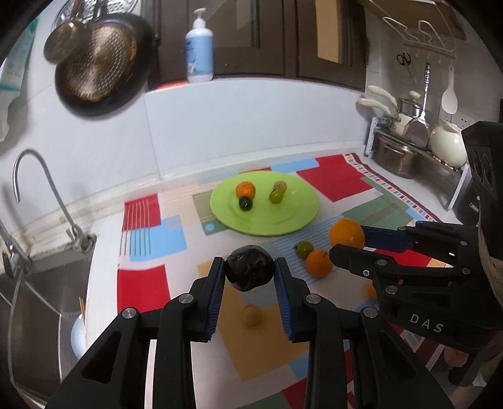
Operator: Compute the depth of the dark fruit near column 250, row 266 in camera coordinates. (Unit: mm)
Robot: Roughly 107 mm from the viewpoint.
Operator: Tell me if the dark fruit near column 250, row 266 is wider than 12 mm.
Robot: Yep
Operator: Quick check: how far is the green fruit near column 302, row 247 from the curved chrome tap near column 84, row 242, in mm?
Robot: Close to 444 mm.
